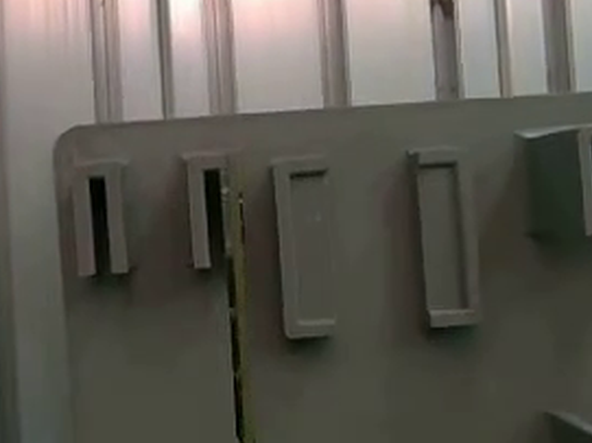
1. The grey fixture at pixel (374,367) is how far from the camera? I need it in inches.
11.8 inches
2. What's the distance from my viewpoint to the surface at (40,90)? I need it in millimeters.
292 millimeters
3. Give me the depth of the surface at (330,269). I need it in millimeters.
288 millimeters
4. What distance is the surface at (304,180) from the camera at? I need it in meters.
0.288 meters
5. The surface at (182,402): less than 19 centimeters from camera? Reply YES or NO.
NO
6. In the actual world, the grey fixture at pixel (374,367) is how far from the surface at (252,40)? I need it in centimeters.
12.0 centimeters
